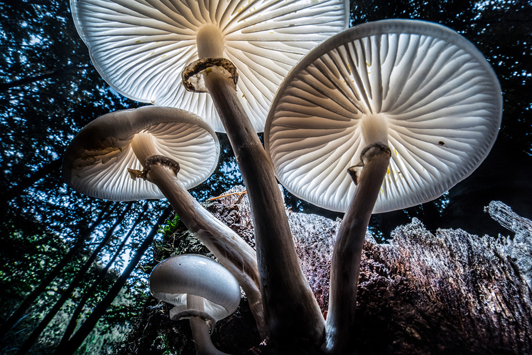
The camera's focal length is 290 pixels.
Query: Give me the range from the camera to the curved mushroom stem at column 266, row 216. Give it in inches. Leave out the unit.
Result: 2.7
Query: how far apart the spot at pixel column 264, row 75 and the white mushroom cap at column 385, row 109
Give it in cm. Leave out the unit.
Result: 4.7
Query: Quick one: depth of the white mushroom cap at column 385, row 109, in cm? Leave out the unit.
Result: 7.9
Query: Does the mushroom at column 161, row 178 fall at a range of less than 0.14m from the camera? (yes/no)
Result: yes
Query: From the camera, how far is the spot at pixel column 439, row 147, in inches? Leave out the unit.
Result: 3.2
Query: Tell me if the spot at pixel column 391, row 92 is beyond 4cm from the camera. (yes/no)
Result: yes
